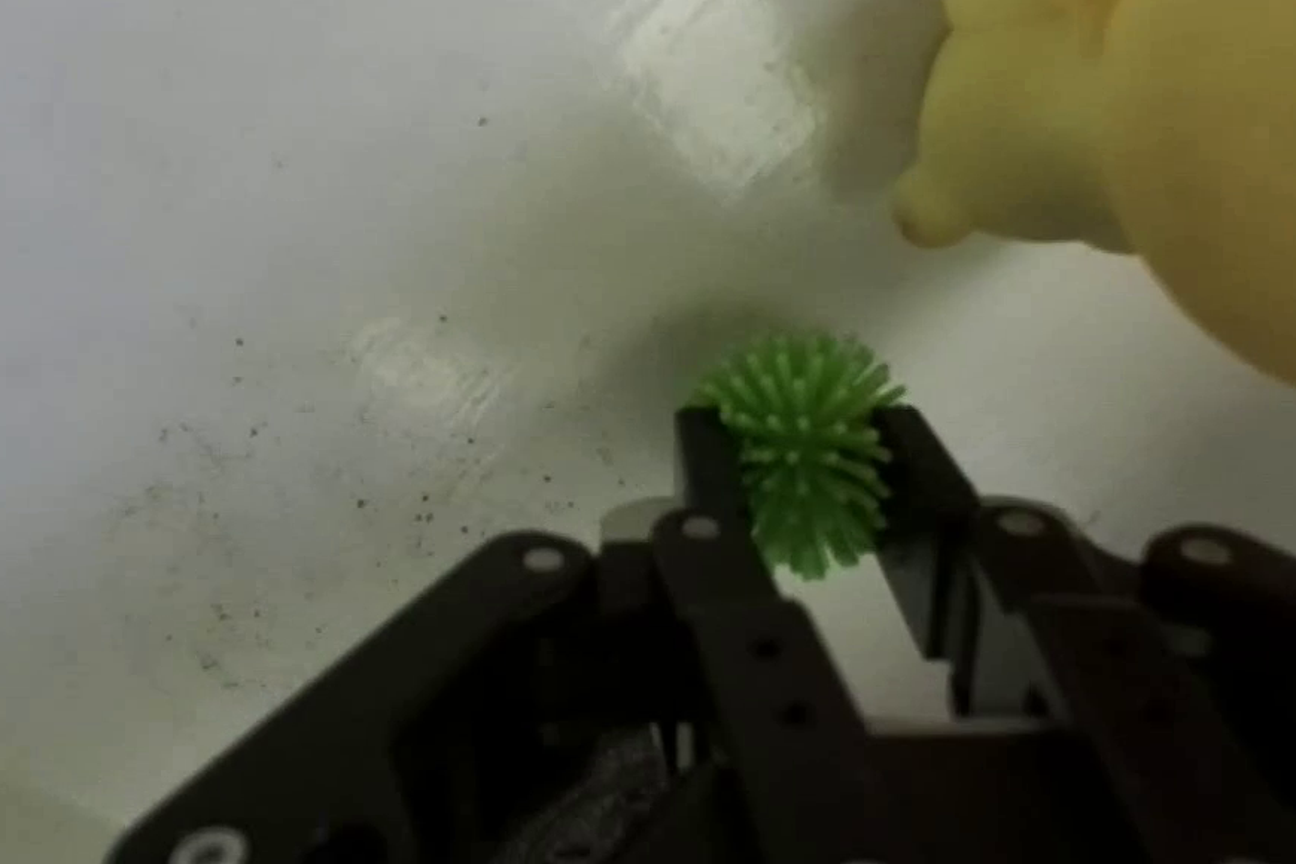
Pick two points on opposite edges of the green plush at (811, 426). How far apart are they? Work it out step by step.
Real size: about 3.6 cm
Endpoints: (769, 336), (870, 553)
Size in the image = sqrt((870 - 769)^2 + (553 - 336)^2) = 239 px
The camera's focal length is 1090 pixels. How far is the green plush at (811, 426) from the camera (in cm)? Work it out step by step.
Depth = focal length * real size / size in the image = 1090 * 3.6 / 239 = 16.4 cm
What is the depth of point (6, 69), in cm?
15.7
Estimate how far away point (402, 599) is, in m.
0.202
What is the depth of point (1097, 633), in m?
0.100
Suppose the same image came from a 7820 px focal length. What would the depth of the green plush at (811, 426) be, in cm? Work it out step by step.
Depth = focal length * real size / size in the image = 7820 * 3.6 / 239 = 117.8 cm
